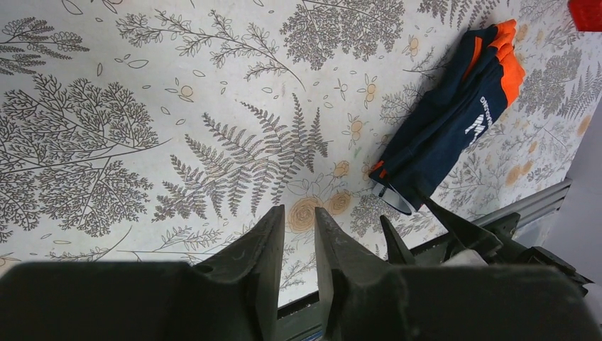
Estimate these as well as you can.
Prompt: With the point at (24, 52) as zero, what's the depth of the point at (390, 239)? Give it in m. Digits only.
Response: 0.150

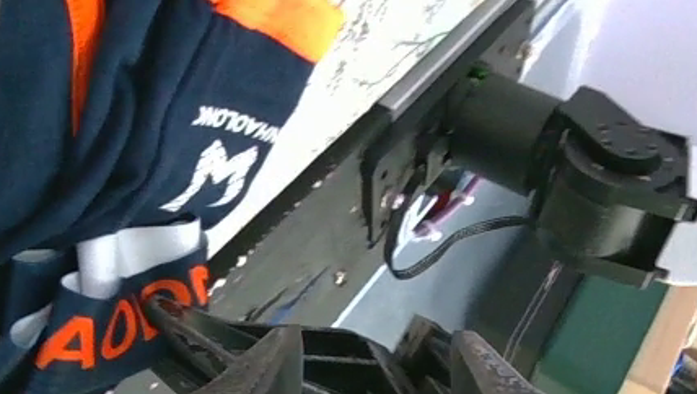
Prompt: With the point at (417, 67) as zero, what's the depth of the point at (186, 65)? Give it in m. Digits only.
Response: -0.208

